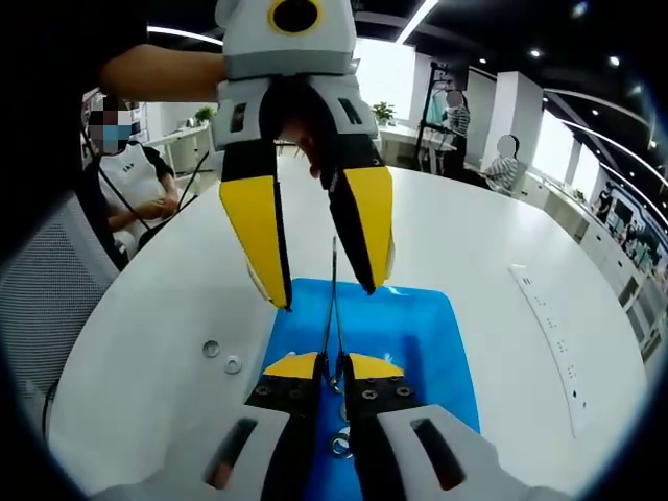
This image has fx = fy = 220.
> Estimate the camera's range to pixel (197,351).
approximately 15 cm
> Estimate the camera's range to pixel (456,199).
approximately 48 cm
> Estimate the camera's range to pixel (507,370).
approximately 14 cm
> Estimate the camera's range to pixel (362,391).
approximately 7 cm
